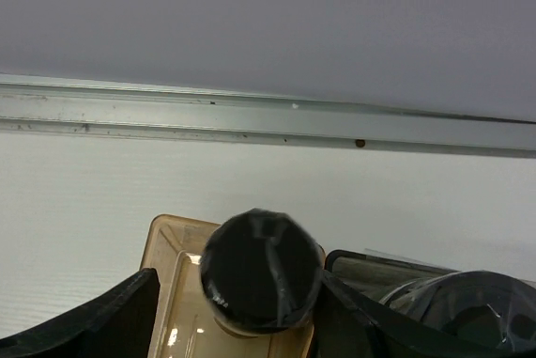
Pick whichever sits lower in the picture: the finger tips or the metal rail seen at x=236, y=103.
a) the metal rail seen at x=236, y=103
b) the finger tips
b) the finger tips
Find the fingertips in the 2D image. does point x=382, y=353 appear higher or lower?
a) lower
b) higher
a) lower
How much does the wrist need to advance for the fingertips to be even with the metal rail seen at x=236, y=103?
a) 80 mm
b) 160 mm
b) 160 mm
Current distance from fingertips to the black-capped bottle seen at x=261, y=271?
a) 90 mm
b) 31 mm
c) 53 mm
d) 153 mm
b) 31 mm
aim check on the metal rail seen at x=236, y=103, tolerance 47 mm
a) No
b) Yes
b) Yes
